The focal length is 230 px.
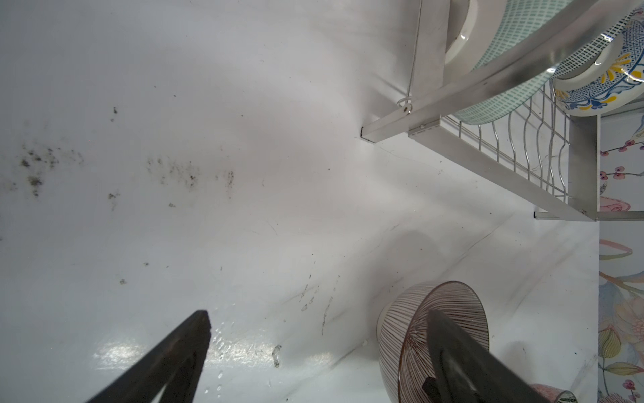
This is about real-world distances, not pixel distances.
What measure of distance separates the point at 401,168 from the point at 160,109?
220 mm

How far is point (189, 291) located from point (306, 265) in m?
0.09

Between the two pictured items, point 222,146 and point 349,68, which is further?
point 349,68

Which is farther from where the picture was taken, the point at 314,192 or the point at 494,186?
the point at 494,186

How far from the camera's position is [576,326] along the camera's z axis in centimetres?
45.4

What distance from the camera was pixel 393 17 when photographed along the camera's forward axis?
251 millimetres

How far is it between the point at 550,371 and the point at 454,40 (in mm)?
545

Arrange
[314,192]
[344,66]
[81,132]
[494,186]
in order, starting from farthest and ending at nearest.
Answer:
1. [494,186]
2. [344,66]
3. [314,192]
4. [81,132]

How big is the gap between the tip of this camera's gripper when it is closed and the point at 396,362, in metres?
0.11

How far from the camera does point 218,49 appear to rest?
167 mm

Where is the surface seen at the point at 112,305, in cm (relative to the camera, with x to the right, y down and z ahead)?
(-12.2, 6.1, 13.4)

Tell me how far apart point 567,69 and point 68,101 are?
0.53m

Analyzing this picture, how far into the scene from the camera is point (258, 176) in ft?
0.58

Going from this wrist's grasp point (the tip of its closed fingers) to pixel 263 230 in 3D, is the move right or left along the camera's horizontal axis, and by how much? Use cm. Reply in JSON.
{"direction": "left", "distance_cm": 4.2}

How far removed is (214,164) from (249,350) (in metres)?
0.13

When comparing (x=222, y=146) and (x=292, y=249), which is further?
(x=292, y=249)

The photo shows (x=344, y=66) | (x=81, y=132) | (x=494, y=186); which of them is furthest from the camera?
(x=494, y=186)

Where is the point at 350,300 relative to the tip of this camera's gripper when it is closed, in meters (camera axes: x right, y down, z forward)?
(0.030, 0.040, 0.116)

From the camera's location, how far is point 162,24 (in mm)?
151

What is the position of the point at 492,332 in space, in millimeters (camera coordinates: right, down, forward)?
(245, 180, 317)

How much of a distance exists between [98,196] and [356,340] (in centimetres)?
22.3

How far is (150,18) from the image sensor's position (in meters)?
0.15

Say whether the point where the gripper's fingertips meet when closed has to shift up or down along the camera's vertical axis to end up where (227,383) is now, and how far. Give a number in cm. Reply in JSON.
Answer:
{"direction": "down", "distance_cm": 7.4}

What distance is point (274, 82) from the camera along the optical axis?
0.607 feet

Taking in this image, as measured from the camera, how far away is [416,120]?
17.6 cm

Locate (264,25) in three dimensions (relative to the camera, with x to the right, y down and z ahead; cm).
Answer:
(-4.4, -12.9, 18.3)

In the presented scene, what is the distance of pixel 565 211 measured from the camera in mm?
312
